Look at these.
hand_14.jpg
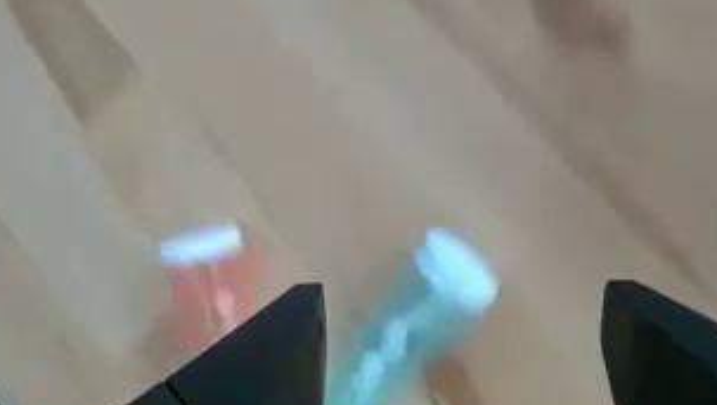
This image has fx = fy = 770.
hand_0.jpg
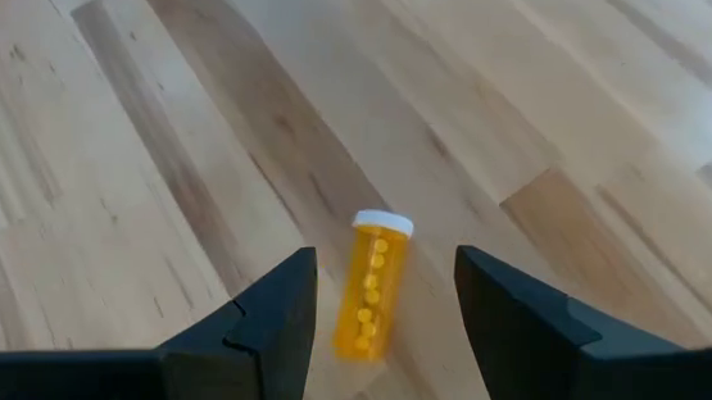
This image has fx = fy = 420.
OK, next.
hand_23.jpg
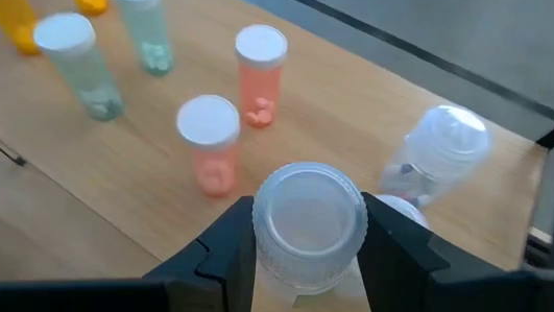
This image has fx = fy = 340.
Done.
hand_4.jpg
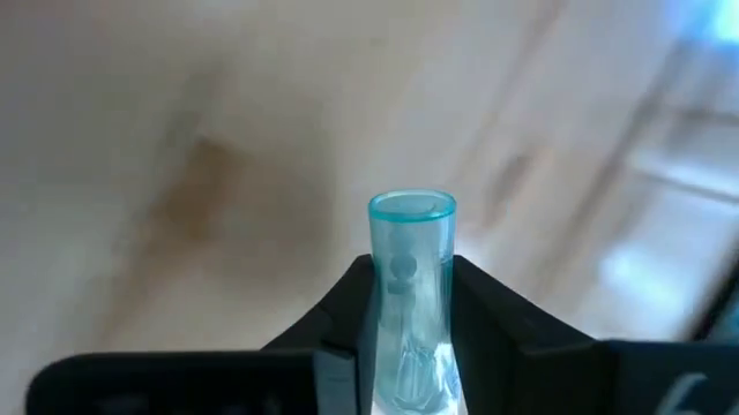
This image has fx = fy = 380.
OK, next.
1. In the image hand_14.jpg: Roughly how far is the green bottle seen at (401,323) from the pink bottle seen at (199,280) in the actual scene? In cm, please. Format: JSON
{"answer_cm": 7.3}
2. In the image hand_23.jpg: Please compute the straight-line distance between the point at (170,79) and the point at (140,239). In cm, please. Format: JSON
{"answer_cm": 11.0}
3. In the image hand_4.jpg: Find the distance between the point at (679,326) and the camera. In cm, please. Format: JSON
{"answer_cm": 37.7}
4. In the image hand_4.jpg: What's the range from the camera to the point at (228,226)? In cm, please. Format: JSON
{"answer_cm": 9.3}
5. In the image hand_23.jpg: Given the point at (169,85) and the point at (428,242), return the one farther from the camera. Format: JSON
{"answer": "point at (169,85)"}
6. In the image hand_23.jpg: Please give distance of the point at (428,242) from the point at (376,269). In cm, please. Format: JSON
{"answer_cm": 1.5}
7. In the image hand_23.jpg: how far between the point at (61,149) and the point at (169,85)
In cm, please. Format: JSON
{"answer_cm": 7.7}
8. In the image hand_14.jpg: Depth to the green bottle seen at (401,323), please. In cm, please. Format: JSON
{"answer_cm": 24.6}
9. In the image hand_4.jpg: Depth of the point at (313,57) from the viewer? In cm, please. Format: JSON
{"answer_cm": 9.0}
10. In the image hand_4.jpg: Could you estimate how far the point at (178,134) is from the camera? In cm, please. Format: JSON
{"answer_cm": 8.0}
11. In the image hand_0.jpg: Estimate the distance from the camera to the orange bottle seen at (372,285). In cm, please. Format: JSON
{"answer_cm": 18.8}
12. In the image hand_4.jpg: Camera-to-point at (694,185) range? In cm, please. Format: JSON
{"answer_cm": 26.0}
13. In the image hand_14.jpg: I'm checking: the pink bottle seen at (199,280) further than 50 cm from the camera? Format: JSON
{"answer": false}
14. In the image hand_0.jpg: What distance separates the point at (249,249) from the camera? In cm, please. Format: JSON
{"answer_cm": 20.3}
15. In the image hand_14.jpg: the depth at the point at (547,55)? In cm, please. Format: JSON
{"answer_cm": 22.6}
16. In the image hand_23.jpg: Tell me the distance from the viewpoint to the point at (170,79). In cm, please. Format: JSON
{"answer_cm": 23.1}
